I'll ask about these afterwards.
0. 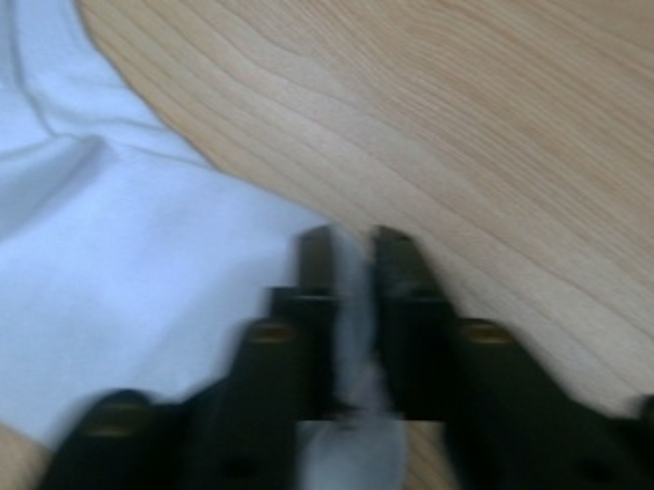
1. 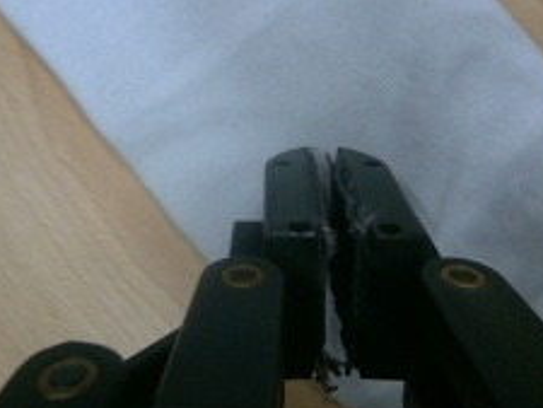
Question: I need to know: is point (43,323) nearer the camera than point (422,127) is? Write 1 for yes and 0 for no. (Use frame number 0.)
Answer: 1

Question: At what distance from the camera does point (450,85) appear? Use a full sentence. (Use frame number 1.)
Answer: The camera is separated from point (450,85) by 11.6 cm.

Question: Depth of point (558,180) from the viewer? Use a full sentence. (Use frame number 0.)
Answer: The scene depth at point (558,180) is 14.4 cm.

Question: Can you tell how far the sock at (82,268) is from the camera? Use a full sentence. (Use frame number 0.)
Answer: From the lens, the sock at (82,268) is about 11.5 cm away.

